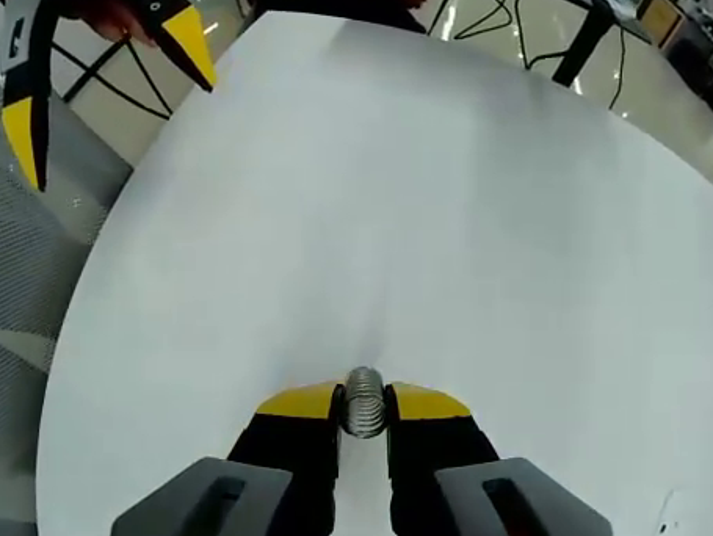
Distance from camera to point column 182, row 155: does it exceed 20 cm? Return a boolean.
True
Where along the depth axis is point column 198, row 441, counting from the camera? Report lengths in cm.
Estimated at 17.0 cm.
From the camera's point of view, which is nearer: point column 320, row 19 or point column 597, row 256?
Going with point column 597, row 256.
